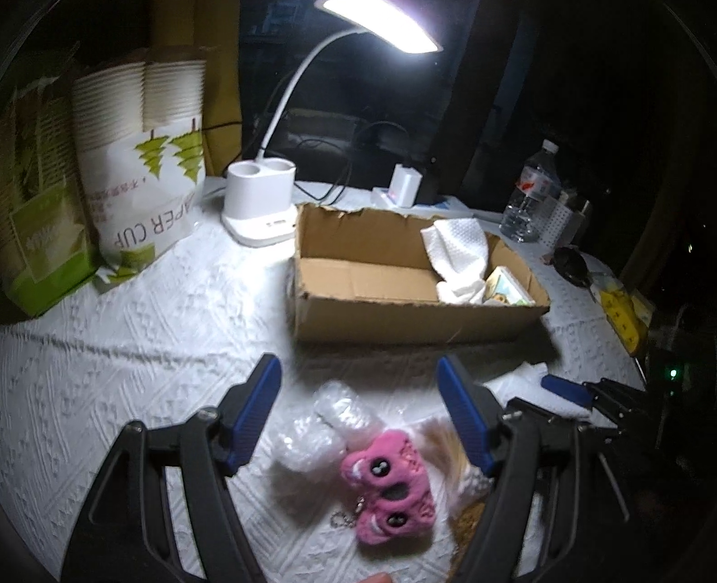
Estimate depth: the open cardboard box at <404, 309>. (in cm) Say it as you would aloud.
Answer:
Twenty centimetres
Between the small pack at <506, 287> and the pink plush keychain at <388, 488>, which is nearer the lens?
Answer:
The pink plush keychain
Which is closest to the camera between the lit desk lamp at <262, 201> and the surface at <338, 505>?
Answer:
The surface at <338, 505>
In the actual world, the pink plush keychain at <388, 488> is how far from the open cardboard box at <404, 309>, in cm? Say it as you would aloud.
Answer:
Twelve centimetres
